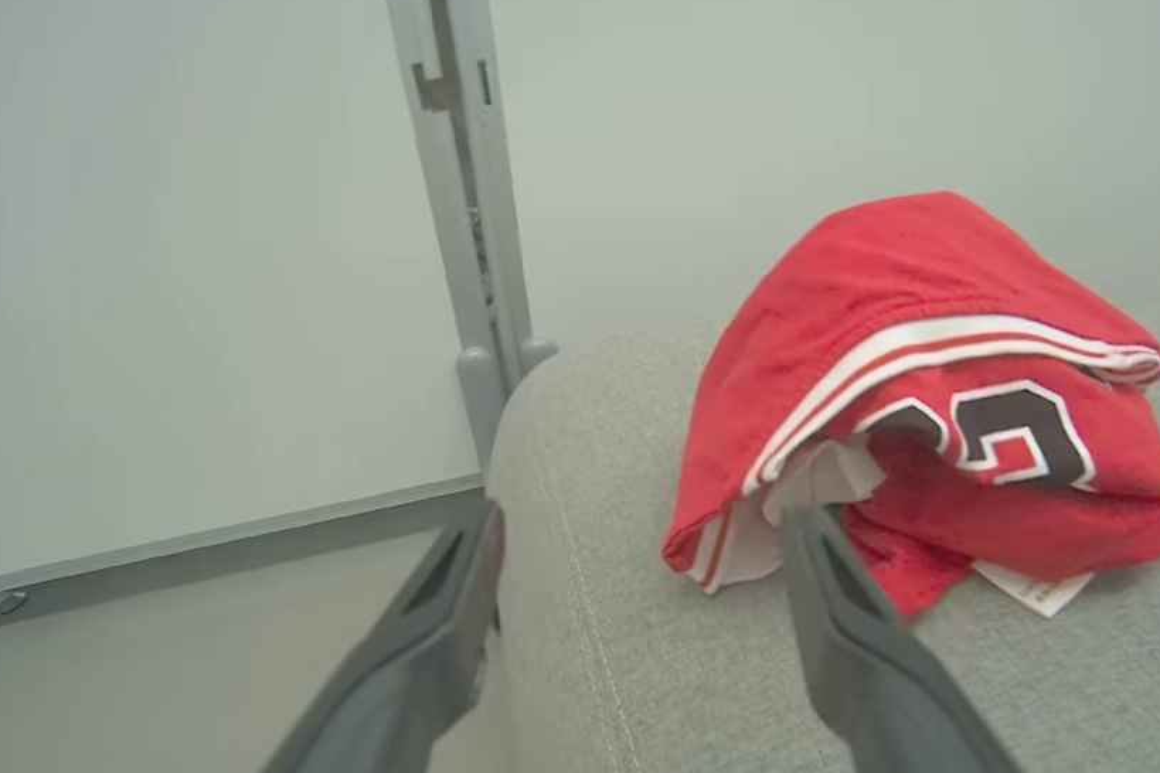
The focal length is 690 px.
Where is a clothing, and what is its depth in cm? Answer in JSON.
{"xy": [925, 377], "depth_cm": 21.7}
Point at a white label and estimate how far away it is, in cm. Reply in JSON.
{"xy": [1044, 596], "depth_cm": 23.6}
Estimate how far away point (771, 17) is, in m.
0.653
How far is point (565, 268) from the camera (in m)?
0.732
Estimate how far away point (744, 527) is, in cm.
25.4
